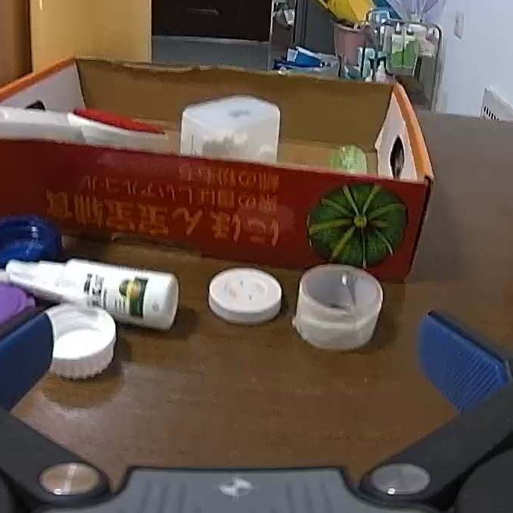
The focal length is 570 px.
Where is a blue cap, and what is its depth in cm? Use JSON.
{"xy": [19, 237], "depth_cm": 34.2}
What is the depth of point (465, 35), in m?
1.752
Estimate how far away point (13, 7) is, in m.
0.567
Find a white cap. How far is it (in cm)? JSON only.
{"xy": [246, 296], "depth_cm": 30.7}
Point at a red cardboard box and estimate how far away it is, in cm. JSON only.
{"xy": [288, 214], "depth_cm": 33.1}
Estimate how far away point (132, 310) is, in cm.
27.6
